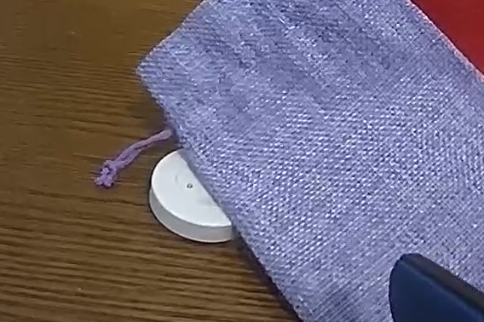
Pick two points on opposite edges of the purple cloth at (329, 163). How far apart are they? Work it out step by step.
Actual size ≈ 9.6 cm
Edge pixels: (243, 240), (456, 50)
Apparent size = √((456 - 243)² + (240 - 50)²) = 285 px
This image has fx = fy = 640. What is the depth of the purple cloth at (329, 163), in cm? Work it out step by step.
Depth = focal length · actual size / apparent size = 640 · 9.6 / 285 = 21.6 cm
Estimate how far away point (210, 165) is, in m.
0.219
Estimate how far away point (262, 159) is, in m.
0.214
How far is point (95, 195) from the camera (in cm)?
22.7
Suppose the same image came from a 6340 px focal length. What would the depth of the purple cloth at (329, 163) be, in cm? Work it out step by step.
Depth = focal length · actual size / apparent size = 6340 · 9.6 / 285 = 213.6 cm
